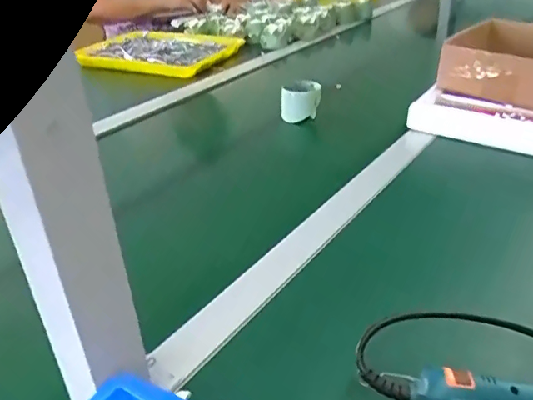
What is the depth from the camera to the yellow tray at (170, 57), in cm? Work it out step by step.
Opposite edges: (79, 49), (225, 60)
Physical span parallel to the image plane ~ 34.4 cm
Span in pixels = sqrt((225 - 79)**2 + (60 - 49)**2) = 146 px
Focal length ~ 500 px
Distance = focal length * physical span / span in pixels = 500 * 34.4 / 146 = 117.8 cm
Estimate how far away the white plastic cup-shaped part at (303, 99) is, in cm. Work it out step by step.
Opposite edges: (300, 80), (300, 122)
Physical span parallel to the image plane ~ 7.0 cm
Span in pixels = 122 - 80 = 42 px
Distance = focal length * physical span / span in pixels = 500 * 7.0 / 42 = 83.3 cm
